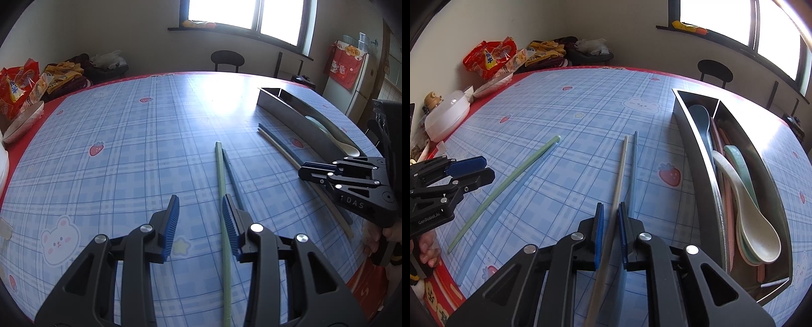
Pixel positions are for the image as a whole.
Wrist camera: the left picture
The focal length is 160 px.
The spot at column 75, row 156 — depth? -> 17.6 centimeters
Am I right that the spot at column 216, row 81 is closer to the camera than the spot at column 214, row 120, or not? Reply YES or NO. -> NO
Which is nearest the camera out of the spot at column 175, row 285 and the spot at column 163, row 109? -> The spot at column 175, row 285
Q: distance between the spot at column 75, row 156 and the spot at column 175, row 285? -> 21.4 centimeters
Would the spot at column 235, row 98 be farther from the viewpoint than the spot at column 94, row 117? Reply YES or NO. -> YES
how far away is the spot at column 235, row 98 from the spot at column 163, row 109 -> 16.8 centimeters
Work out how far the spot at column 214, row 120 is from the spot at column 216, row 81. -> 22.8 centimeters
